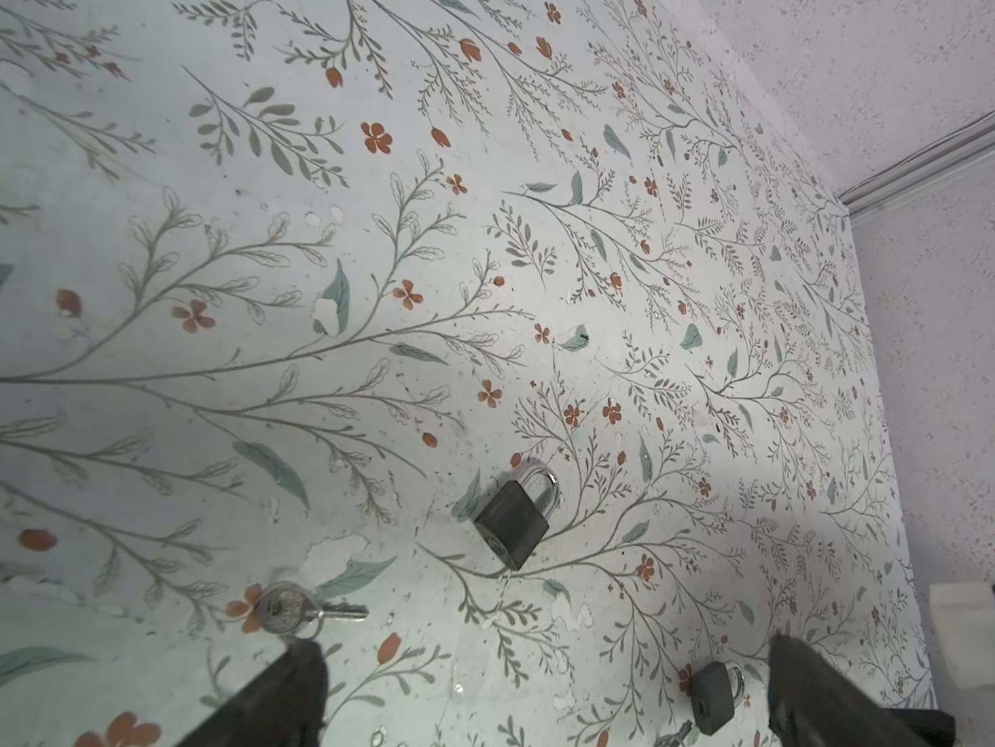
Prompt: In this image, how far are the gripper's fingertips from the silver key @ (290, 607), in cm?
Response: ~12.6 cm.

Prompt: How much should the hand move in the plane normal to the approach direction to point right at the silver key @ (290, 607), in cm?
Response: 9.7 cm to the left, 5.3 cm down.

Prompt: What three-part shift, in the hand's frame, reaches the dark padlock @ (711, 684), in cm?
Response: 10.4 cm to the right, 19.3 cm down, 12.3 cm forward.

